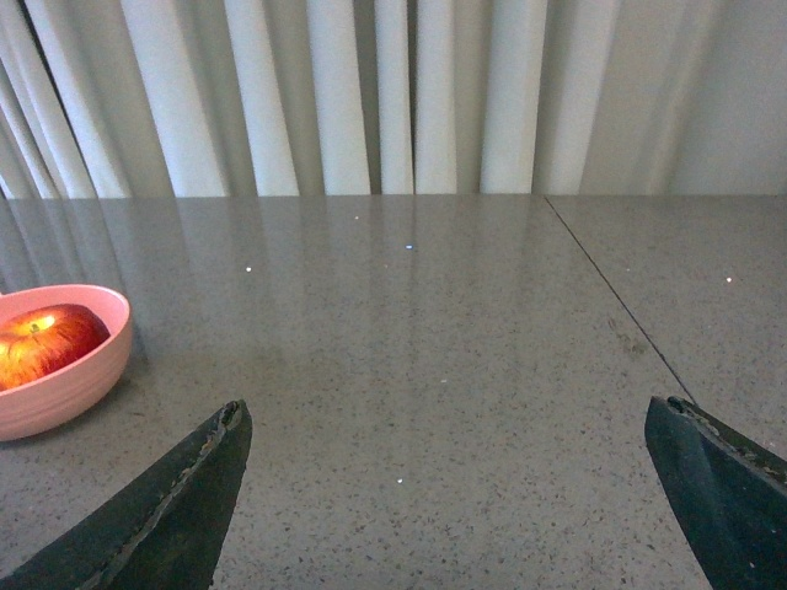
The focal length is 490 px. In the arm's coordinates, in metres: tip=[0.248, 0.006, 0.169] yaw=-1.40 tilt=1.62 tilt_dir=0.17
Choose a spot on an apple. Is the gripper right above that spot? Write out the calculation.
Apple: pixel (44, 338)
Where the gripper would land: below the image
Offset right in the image: about -0.239 m
Offset up in the image: about 0.187 m
Image right, in the arm's axes = (cos(yaw), sin(yaw)) = (cos(-1.40), sin(-1.40)) = (0.170, -0.985)
Image up, in the arm's axes = (-sin(yaw), cos(yaw)) = (0.985, 0.170)
Move = offset right * image right + offset up * image up = -0.239 * (0.170, -0.985) + 0.187 * (0.985, 0.170) = (0.144, 0.267) m
Goal = tip + move = (0.248, 0.006) + (0.144, 0.267) = (0.392, 0.273) m
Length of the move = sqrt(0.144^2 + 0.267^2) = 0.303 m
Lined up (within 0.02 m)? 0.303 >= 0.02, so no
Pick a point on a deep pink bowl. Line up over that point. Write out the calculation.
Deep pink bowl: pixel (37, 406)
Where the gripper would land: below the image
Offset right in the image: about -0.224 m
Offset up in the image: about 0.146 m
Image right, in the arm's axes = (cos(yaw), sin(yaw)) = (cos(-1.40), sin(-1.40)) = (0.170, -0.985)
Image up, in the arm's axes = (-sin(yaw), cos(yaw)) = (0.985, 0.170)
Move = offset right * image right + offset up * image up = -0.224 * (0.170, -0.985) + 0.146 * (0.985, 0.170) = (0.106, 0.245) m
Goal = tip + move = (0.248, 0.006) + (0.106, 0.245) = (0.354, 0.251) m
Length of the move = sqrt(0.106^2 + 0.245^2) = 0.267 m
Lined up before moving (within 0.02 m)? 0.267 >= 0.02, so no
